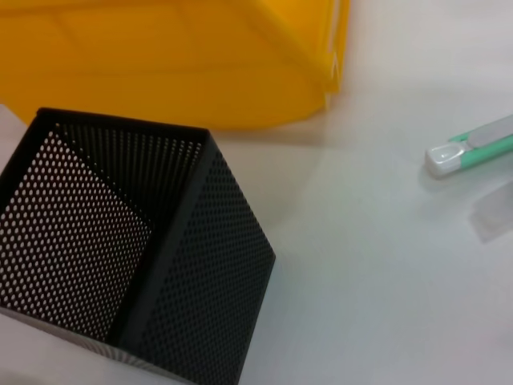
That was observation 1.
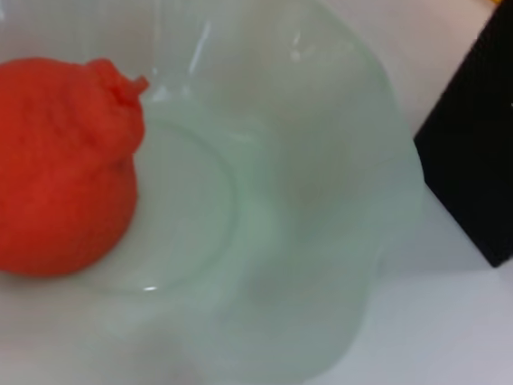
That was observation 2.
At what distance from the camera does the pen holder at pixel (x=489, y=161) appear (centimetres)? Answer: 22.9
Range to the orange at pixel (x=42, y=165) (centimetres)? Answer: 18.5
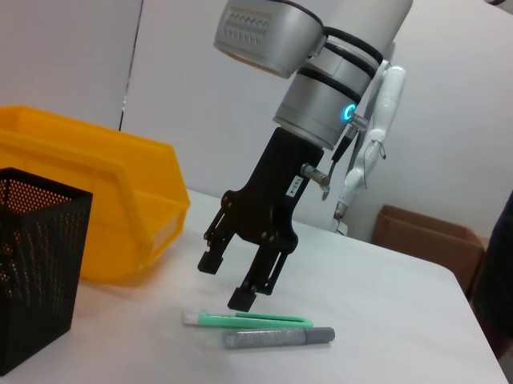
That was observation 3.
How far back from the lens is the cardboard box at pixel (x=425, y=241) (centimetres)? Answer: 236.9
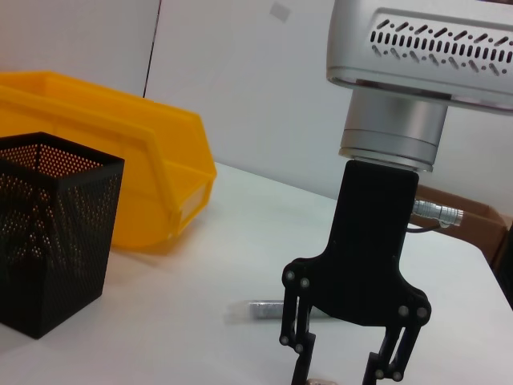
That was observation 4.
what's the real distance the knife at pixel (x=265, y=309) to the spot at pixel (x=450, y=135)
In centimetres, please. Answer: 245.1
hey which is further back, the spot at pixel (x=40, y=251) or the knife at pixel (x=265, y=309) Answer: knife at pixel (x=265, y=309)
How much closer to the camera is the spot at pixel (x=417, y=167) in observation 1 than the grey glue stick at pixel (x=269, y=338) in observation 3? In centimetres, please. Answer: 15.5
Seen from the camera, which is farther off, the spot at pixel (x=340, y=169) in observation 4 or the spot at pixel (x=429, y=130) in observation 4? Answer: spot at pixel (x=340, y=169) in observation 4
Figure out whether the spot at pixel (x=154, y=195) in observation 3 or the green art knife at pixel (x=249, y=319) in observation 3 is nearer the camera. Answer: green art knife at pixel (x=249, y=319) in observation 3
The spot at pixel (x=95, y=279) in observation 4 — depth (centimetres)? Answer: 35.6
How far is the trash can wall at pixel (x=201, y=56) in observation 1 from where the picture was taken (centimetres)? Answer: 23.3
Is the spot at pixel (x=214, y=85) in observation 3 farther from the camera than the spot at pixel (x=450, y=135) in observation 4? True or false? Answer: False.
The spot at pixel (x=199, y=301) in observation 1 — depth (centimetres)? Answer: 17.0
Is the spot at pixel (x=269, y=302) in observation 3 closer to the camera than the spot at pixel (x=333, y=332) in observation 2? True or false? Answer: False.
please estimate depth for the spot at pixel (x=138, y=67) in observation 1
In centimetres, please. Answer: 24.9
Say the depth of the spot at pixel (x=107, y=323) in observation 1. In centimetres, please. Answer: 24.1
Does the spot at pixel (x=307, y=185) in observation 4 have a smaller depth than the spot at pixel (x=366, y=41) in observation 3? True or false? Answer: False.
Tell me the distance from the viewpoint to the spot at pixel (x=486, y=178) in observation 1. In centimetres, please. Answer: 24.5
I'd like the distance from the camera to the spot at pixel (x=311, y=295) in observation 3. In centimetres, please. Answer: 53.9
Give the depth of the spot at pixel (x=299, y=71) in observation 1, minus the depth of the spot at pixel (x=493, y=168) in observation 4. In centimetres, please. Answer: -235.8
